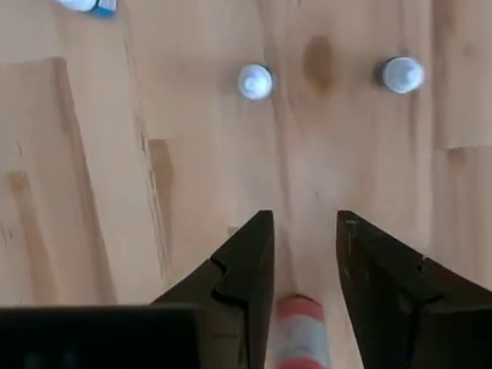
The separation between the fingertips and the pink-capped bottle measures 144 millimeters.
